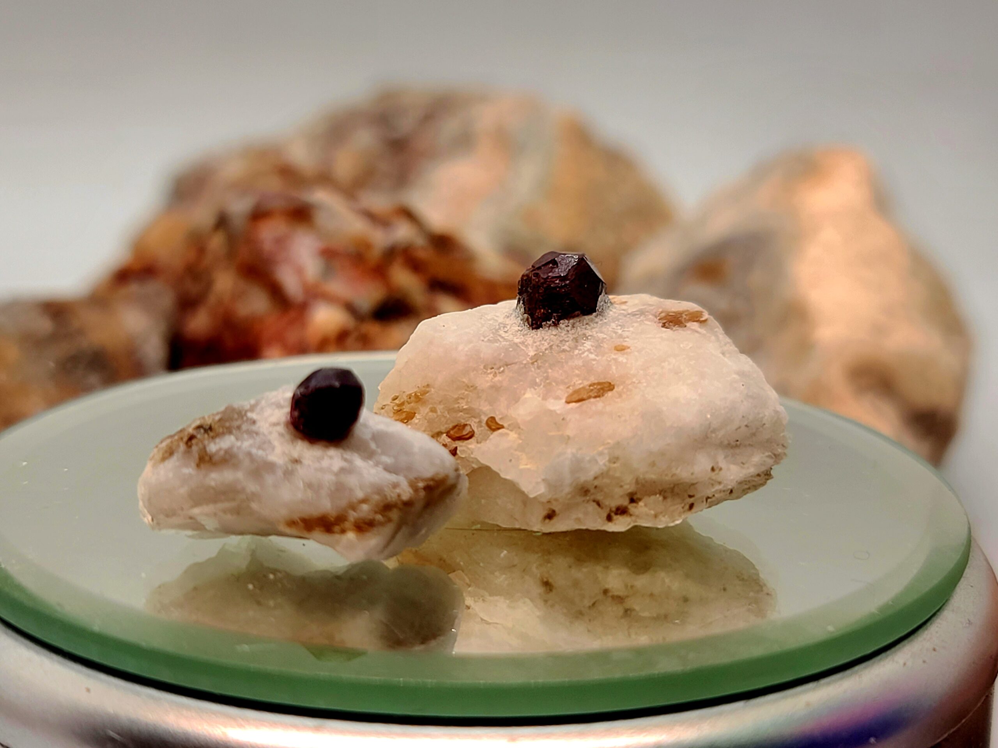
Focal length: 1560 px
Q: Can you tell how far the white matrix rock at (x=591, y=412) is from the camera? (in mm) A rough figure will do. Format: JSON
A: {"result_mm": 110}
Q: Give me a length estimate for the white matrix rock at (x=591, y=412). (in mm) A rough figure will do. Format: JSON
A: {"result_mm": 29}
